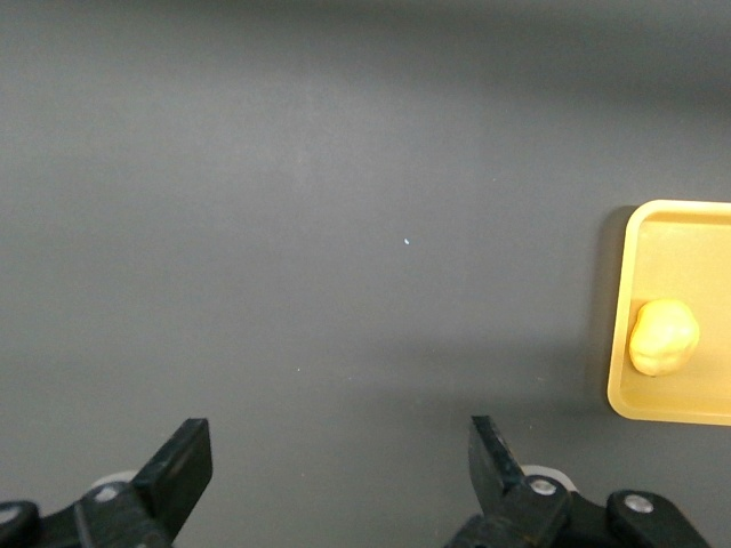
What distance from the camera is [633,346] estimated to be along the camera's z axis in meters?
0.517

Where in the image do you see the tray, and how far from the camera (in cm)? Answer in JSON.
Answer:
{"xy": [687, 263], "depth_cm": 53.4}

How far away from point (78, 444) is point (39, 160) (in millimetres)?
380

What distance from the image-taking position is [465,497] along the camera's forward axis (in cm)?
58.3

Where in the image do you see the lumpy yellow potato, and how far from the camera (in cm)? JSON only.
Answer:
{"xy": [664, 337], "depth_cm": 49.6}

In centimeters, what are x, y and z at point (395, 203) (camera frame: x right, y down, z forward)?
(3.3, -9.2, 54.4)

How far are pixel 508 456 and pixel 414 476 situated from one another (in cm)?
50.8

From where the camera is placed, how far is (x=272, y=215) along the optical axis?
1.812 feet

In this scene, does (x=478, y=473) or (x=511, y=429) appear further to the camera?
(x=511, y=429)

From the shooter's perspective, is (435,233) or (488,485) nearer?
(488,485)

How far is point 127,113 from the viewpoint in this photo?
54.6 cm

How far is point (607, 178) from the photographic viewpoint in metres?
0.529

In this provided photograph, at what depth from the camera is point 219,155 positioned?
0.547m

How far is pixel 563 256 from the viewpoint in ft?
1.779

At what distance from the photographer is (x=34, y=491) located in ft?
2.001

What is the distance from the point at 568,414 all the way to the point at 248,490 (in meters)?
0.435

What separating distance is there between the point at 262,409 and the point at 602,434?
0.443m

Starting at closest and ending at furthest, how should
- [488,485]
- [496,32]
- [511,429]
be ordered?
[488,485] < [496,32] < [511,429]

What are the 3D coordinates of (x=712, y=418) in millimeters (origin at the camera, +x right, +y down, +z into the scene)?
(414, 169, 530)
